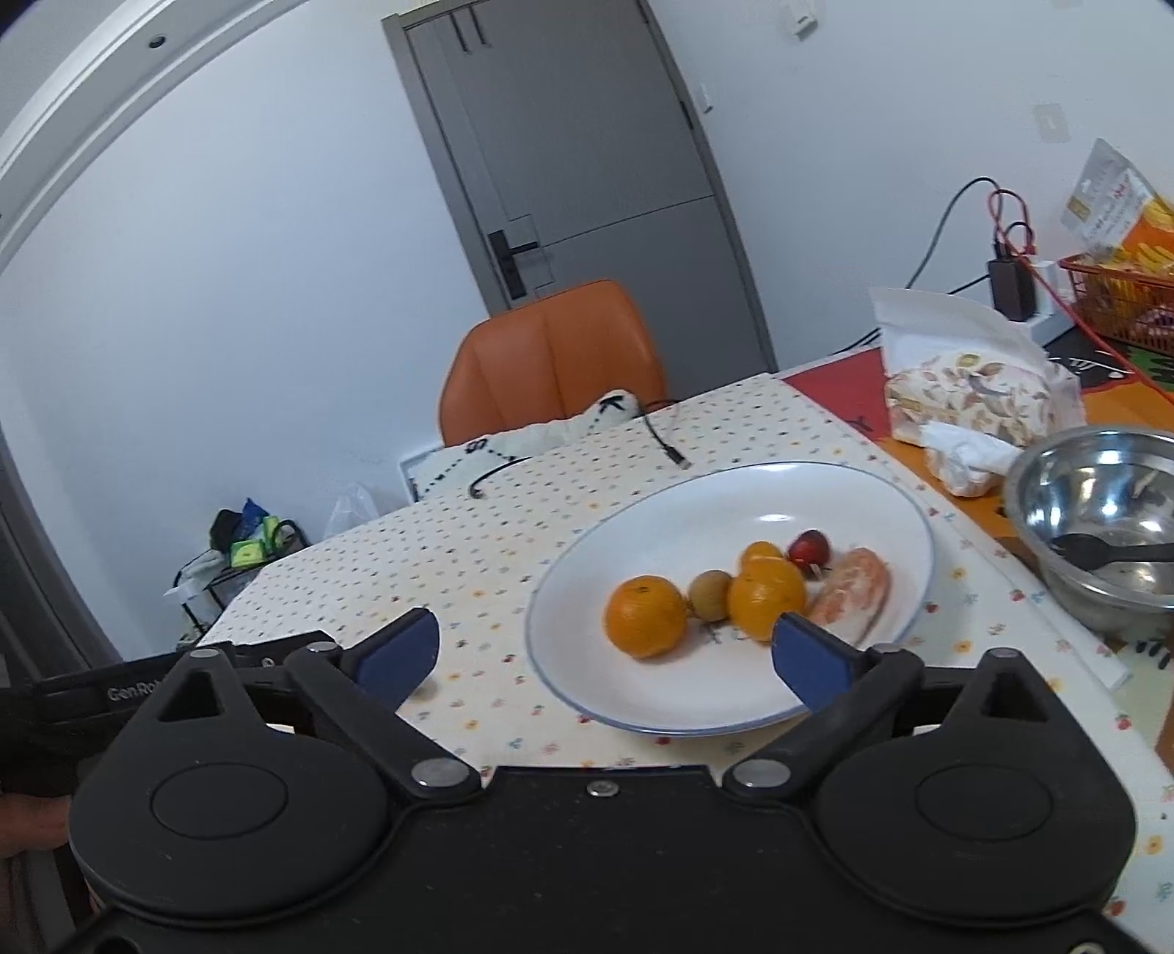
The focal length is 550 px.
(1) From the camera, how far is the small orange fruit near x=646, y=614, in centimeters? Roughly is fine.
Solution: 26 centimeters
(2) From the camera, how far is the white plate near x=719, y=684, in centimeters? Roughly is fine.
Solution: 24 centimeters
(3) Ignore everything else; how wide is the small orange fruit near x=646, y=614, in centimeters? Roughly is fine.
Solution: 4 centimeters
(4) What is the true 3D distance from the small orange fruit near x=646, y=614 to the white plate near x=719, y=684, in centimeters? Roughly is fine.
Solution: 5 centimeters
